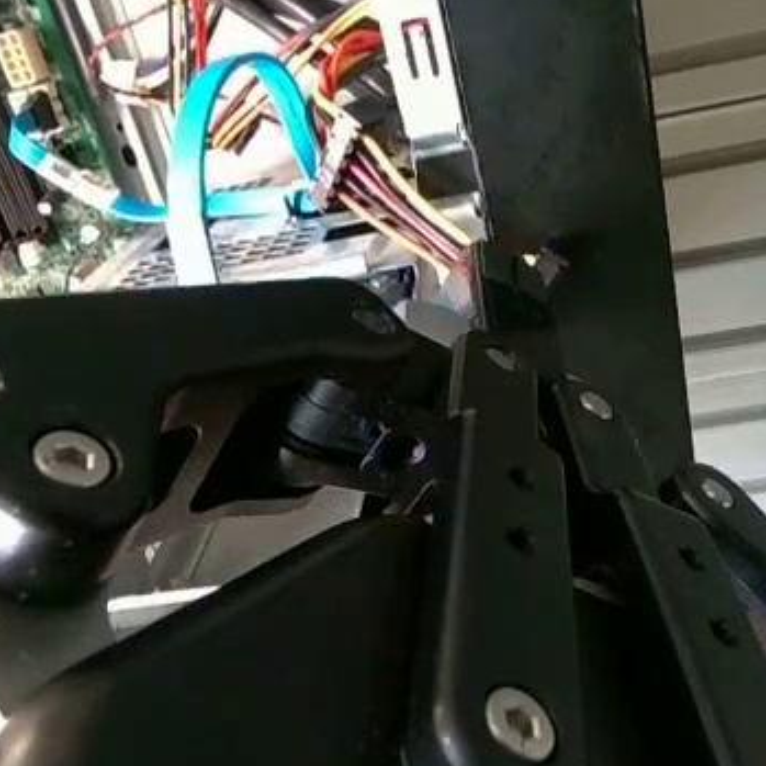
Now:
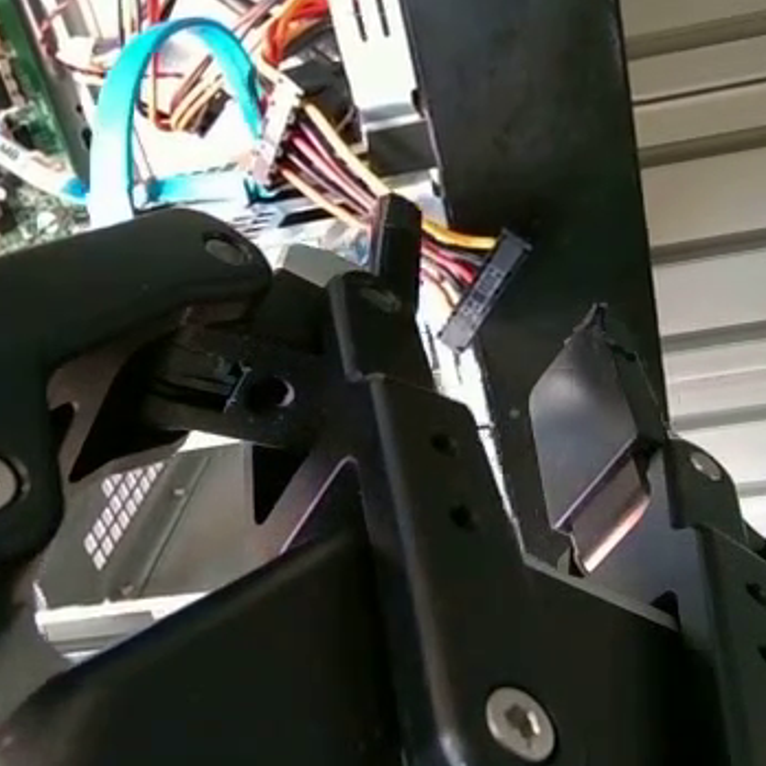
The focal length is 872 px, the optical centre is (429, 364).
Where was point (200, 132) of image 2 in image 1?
[238, 150]
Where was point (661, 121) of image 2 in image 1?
[673, 135]
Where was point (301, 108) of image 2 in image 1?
[359, 139]
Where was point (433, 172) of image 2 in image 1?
[475, 195]
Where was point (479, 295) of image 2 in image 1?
moved
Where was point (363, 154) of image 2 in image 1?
[412, 180]
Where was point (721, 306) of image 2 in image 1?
[730, 309]
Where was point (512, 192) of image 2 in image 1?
[548, 213]
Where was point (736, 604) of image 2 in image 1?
on the gripper
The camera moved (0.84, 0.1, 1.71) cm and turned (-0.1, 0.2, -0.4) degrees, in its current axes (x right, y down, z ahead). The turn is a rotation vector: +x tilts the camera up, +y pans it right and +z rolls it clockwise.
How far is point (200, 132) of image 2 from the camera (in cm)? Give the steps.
In image 1: (238, 150)
Lens distortion: small
Corrected for the turn = (238, 150) rotated by (0.1, -0.2, 0.4) degrees = (236, 147)
Disparity in x = 236 − 200 = 36 px
Pixels from centre = 236 − 429 = -193 px
Depth = (focal length × move right − pixels from centre × move ahead) ÷ disparity = (872 × 0.84 − (-193) × 1.71) ÷ 36 = (732.48 − (-330.03)) ÷ 36 = 1062.51 ÷ 36 = 29.5 cm
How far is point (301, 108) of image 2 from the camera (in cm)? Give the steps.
In image 1: (359, 139)
Lens distortion: small
Corrected for the turn = (359, 139) rotated by (0.1, -0.2, 0.4) degrees = (357, 137)
Disparity in x = 357 − 301 = 56 px
Pixels from centre = 357 − 429 = -72 px
Depth = (focal length × move right − pixels from centre × move ahead) ÷ disparity = (872 × 0.84 − (-72) × 1.71) ÷ 56 = (732.48 − (-123.12)) ÷ 56 = 855.6 ÷ 56 = 15.3 cm
